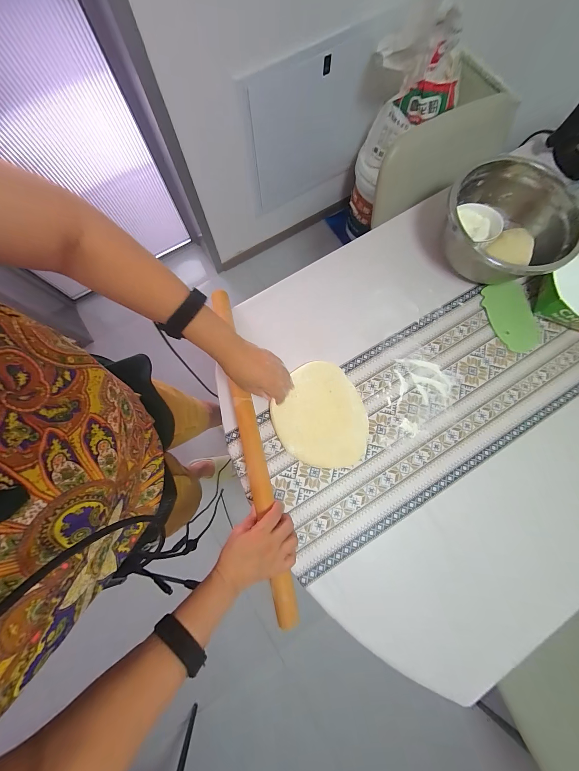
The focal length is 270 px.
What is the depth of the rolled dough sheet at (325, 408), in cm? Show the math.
Edge pixels: (319, 361), (319, 468)
Real size ≈ 20.4 cm
Size in the image = 468 - 361 = 107 px
Depth = focal length × real size / size in the image = 270 × 20.4 / 107 = 51.5 cm
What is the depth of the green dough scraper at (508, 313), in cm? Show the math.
Edge pixels: (497, 284), (525, 353)
Real size ≈ 15.8 cm
Size in the image = √((525 - 497)² + (353 - 284)²) = 74 px
Depth = focal length × real size / size in the image = 270 × 15.8 / 74 = 57.6 cm
